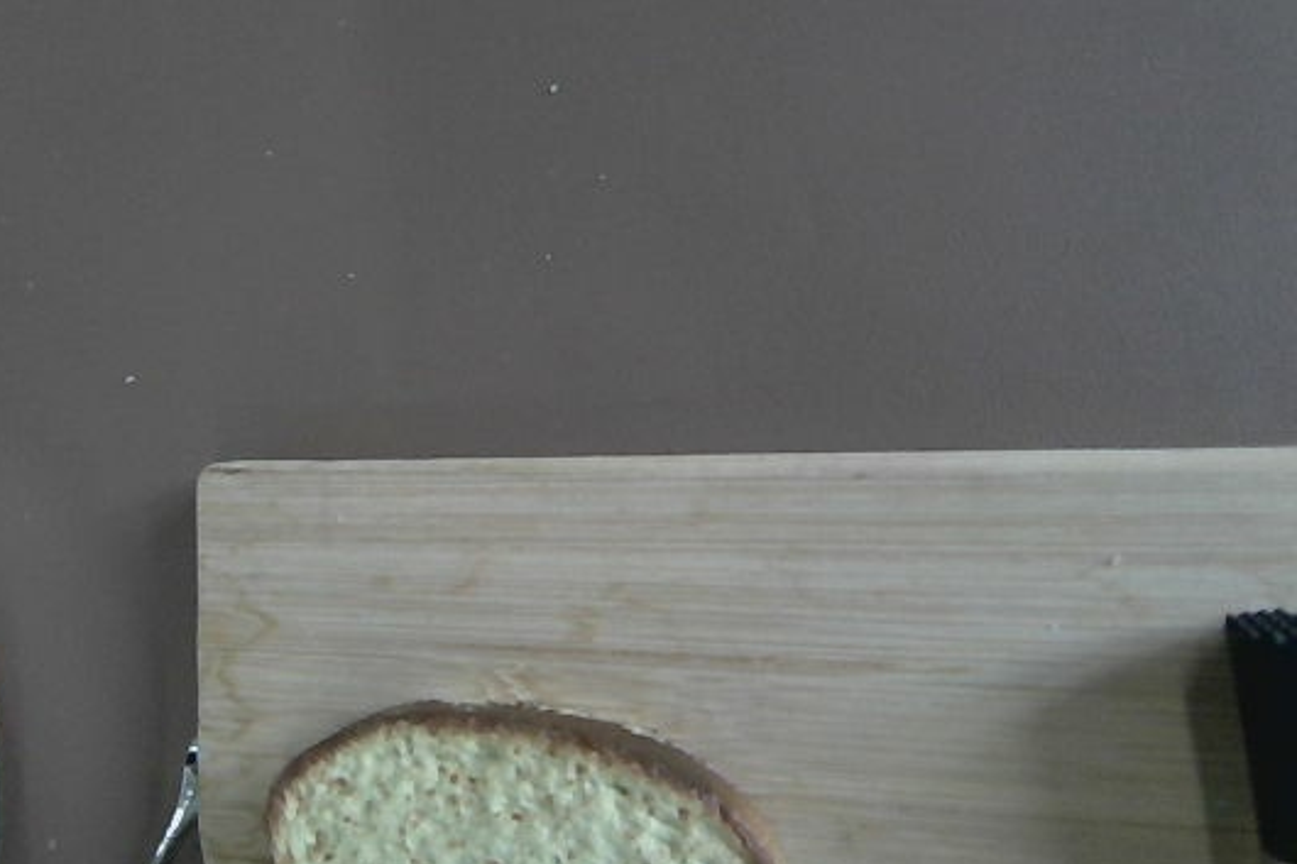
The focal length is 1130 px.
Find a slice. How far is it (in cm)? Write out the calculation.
Pixel: (441, 828)
Endpoints: (270, 829), (764, 829)
Span in pixels = 764 - 270 = 494 px
Real span ~ 9.5 cm
Depth = focal length * real span / span in pixels = 1130 * 9.5 / 494 = 21.7 cm
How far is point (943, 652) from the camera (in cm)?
20.8
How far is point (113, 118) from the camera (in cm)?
28.9
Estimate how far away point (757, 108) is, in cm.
24.2
